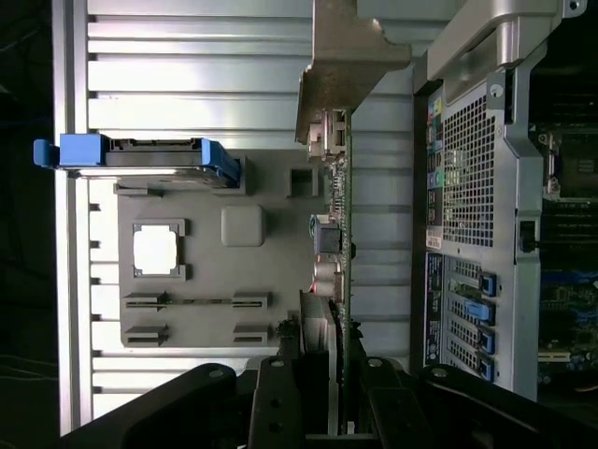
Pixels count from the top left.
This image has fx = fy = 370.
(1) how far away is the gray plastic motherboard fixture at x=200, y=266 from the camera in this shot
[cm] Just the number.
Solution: 39.0
